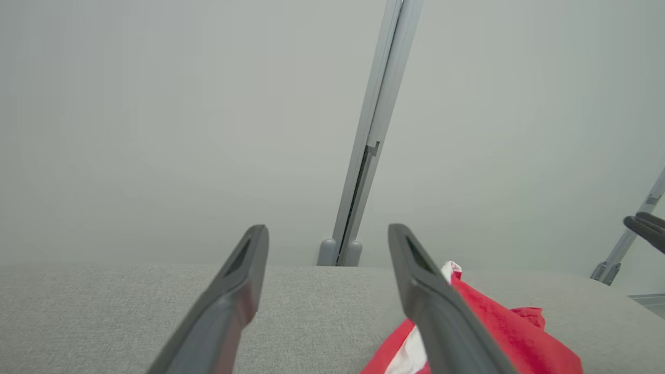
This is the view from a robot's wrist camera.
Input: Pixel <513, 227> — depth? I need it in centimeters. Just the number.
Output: 88
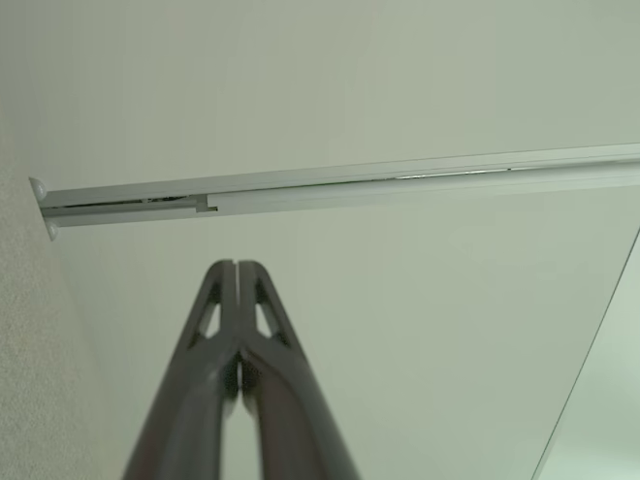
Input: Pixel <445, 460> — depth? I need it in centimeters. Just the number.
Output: 123
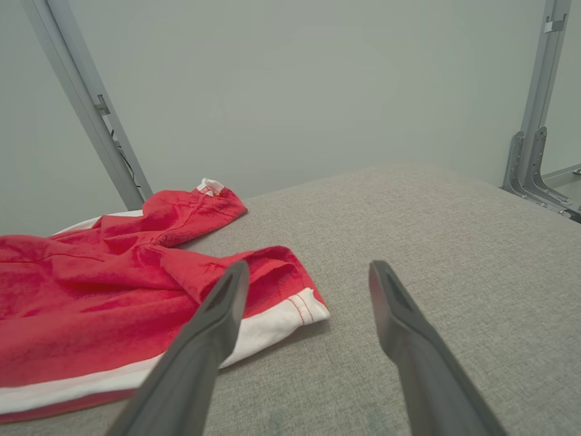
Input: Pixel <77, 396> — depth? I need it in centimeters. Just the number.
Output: 15
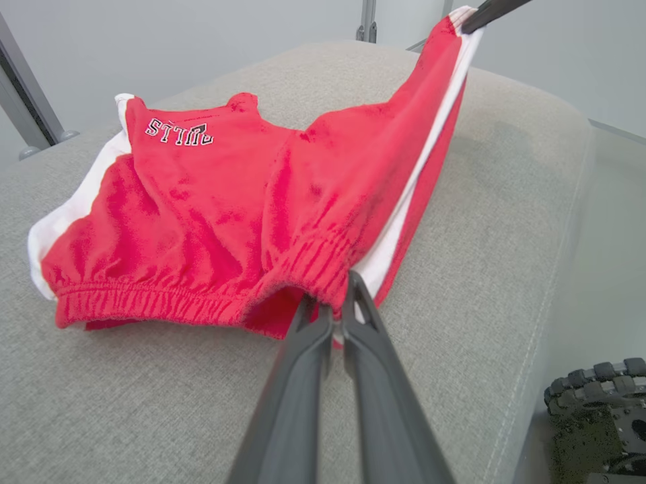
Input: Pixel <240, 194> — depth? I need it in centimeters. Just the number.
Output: 25
